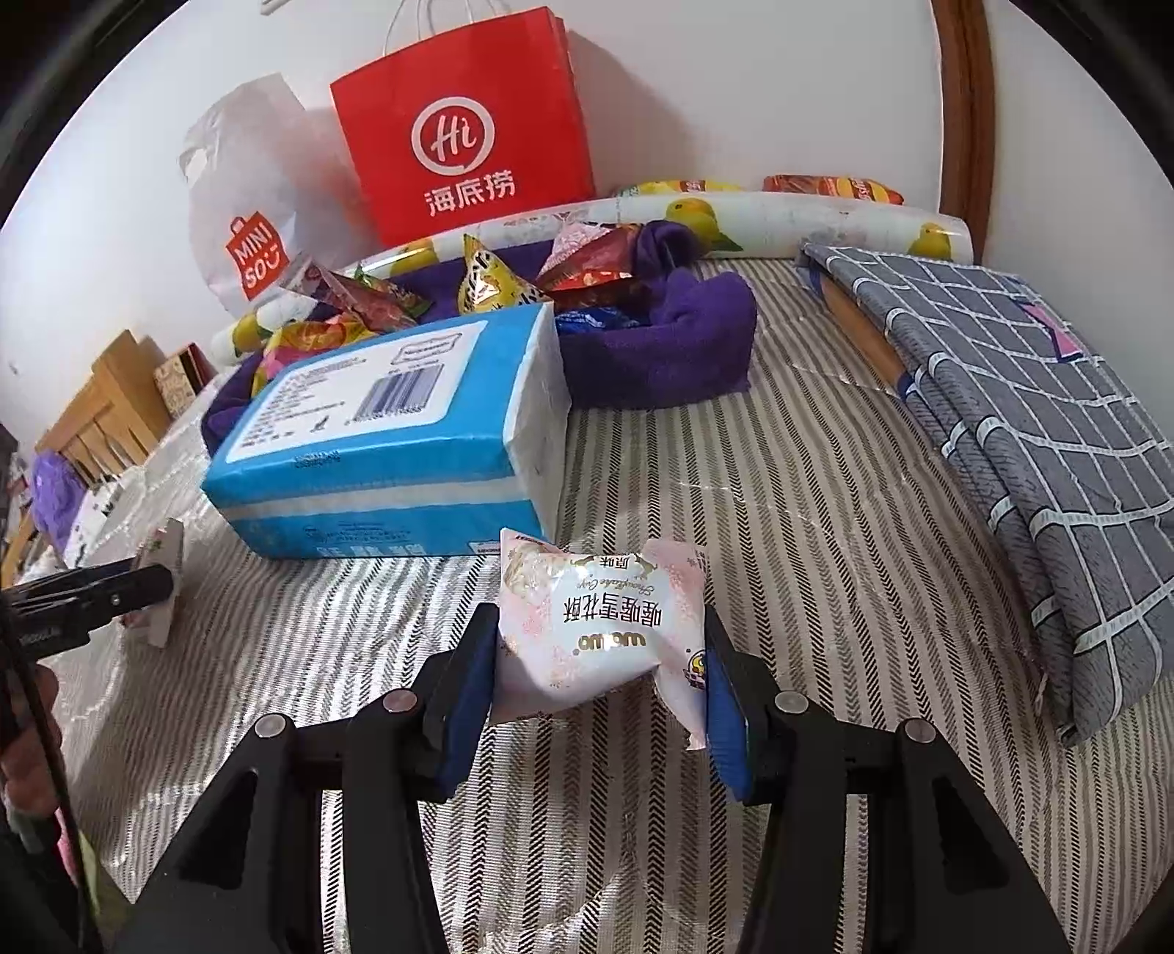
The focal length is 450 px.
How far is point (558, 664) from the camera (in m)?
0.095
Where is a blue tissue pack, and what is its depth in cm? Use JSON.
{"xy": [417, 442], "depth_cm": 12.2}
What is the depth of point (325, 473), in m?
0.133
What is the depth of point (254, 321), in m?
0.377
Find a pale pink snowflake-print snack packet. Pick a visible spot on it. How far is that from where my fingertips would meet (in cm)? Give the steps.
Where the fingertips would meet: pixel (601, 623), depth ≈ 12.9 cm
Pale pink snowflake-print snack packet: pixel (588, 624), depth ≈ 9.7 cm
Forward = object depth − fingertip depth = 9.7 − 12.9 = -3.2 cm
Right of the fingertips ≈ -0.3 cm
Down from the fingertips ≈ -0.9 cm
Distance = √(forward² + right² + down²) = √((-3.2)² + (-0.3)² + (-0.9)²) = 3.3 cm
